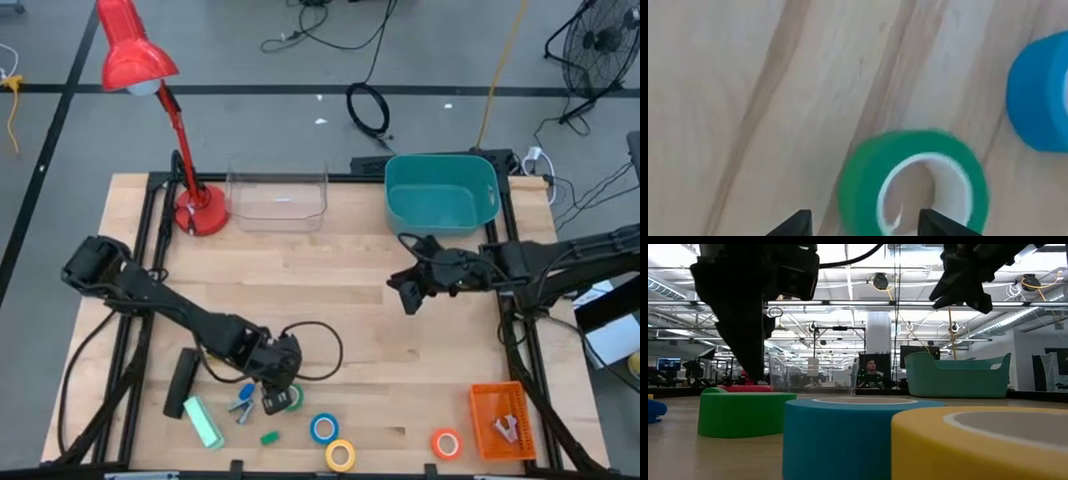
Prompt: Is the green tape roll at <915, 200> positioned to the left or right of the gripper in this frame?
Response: right

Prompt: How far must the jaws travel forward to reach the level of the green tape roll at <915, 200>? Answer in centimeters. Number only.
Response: 4.8

